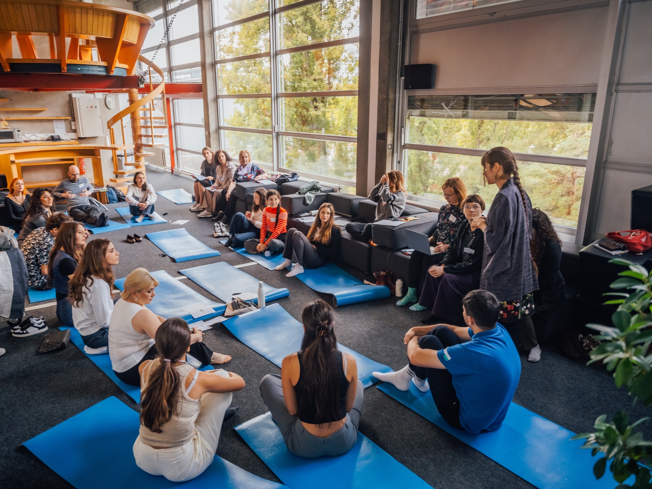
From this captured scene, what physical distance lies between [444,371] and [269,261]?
3.83 meters

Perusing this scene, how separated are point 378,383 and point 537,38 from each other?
4.16m

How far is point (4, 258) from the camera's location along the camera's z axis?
4.03m

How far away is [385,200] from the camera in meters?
5.97

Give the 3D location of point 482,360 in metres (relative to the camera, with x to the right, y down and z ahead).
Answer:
(0.92, 0.68, 2.66)

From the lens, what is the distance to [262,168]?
10718mm

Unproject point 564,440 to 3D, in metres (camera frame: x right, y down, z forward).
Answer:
(1.55, 1.28, 2.98)

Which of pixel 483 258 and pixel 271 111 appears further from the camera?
pixel 271 111

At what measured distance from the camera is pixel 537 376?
3.74 metres

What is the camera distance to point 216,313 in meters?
4.66

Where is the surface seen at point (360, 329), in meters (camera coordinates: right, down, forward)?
(0.34, 0.84, 4.49)

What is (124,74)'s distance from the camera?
419 cm

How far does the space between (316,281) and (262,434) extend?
9.09 feet

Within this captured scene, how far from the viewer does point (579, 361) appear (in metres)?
3.96

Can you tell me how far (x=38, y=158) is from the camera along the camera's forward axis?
9.72 metres

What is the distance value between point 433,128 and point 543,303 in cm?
325

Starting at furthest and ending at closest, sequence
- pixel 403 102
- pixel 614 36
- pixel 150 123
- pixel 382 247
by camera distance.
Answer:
pixel 150 123
pixel 403 102
pixel 382 247
pixel 614 36

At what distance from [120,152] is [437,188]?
8.01 meters

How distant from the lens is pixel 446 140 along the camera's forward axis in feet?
20.7

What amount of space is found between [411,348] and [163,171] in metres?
13.5

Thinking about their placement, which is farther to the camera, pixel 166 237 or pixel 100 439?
pixel 166 237

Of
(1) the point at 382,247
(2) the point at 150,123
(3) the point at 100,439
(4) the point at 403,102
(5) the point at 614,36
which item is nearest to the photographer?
(3) the point at 100,439

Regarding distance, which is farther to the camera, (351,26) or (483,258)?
(351,26)
